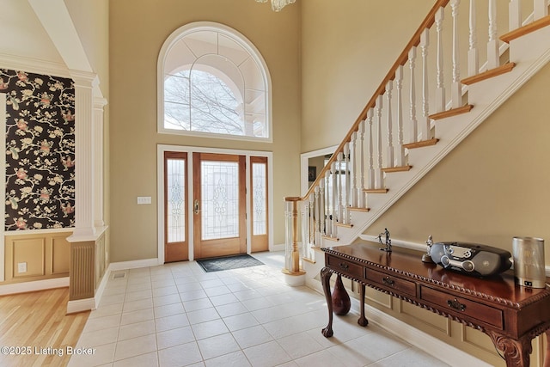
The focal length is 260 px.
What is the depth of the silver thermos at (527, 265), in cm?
137.3
